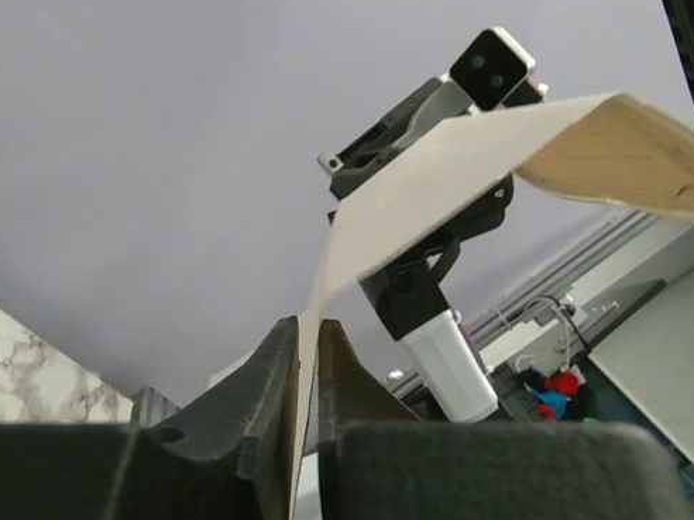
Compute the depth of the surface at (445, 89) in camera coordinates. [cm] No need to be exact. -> roughly 35 centimetres
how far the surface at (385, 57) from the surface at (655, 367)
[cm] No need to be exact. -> roughly 269 centimetres
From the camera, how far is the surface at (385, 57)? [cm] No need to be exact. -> roughly 70 centimetres
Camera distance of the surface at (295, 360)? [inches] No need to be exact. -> roughly 4 inches
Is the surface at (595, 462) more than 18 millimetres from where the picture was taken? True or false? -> true
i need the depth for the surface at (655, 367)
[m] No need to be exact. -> roughly 2.79 metres
